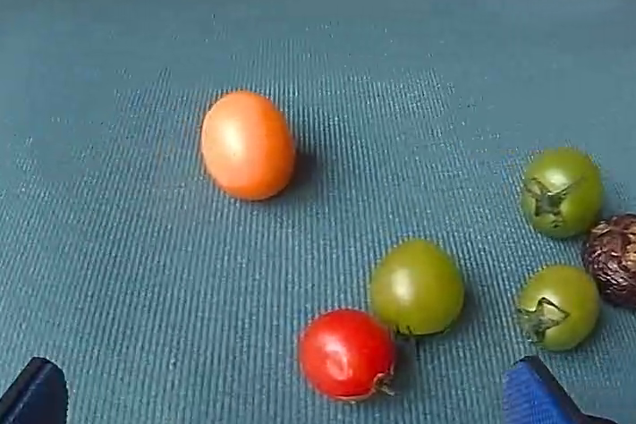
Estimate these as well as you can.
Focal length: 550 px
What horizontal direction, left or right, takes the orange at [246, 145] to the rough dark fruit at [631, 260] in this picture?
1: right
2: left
1
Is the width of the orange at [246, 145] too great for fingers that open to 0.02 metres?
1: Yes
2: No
1
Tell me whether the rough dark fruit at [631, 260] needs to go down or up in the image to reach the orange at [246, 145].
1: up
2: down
1
